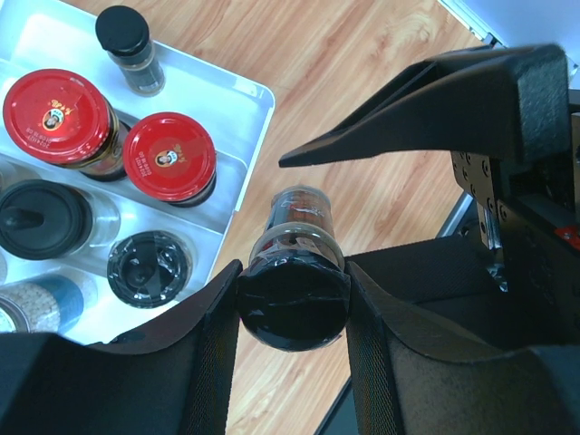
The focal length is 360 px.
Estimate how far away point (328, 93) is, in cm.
43.3
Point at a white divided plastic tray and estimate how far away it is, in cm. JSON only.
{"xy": [45, 33], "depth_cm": 36.4}
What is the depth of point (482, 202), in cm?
14.4
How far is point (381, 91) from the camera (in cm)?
16.7
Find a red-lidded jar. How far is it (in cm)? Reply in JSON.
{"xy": [168, 149], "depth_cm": 25.9}
